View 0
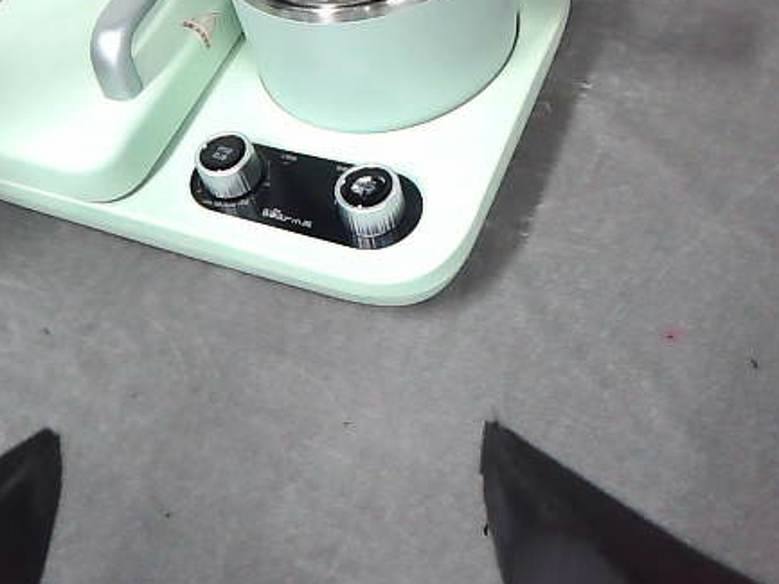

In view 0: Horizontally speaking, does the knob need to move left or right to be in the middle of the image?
right
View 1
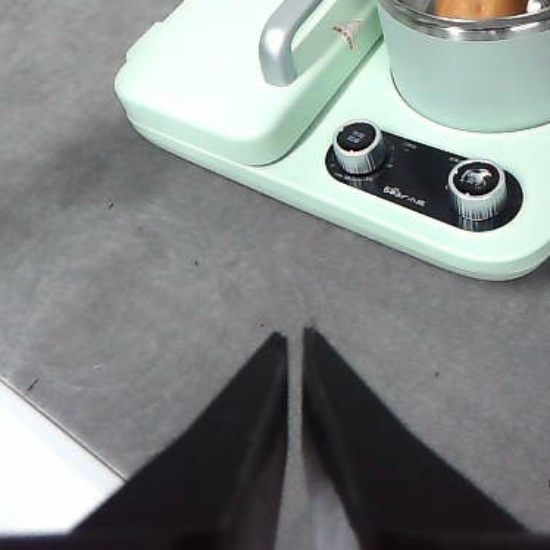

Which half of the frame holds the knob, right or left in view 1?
right
